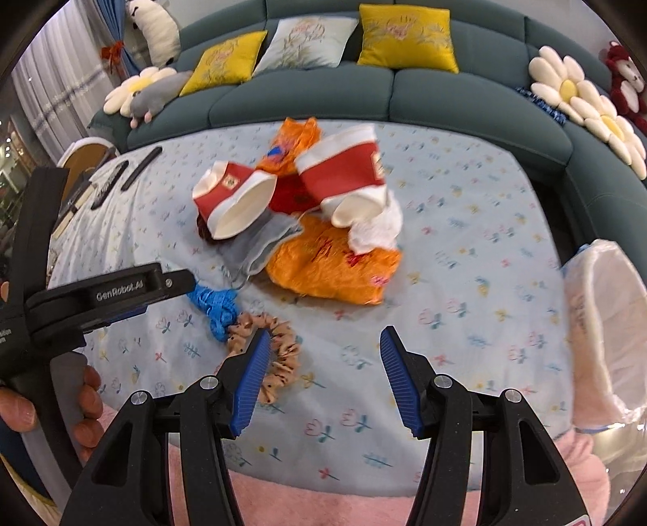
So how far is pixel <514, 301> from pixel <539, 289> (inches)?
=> 1.7 inches
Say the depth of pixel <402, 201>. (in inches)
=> 11.0 inches
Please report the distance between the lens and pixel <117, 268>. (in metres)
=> 0.285 metres
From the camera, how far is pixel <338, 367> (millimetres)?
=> 192 millimetres
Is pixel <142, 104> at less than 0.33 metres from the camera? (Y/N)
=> N
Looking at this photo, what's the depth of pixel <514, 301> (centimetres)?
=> 19.6 centimetres
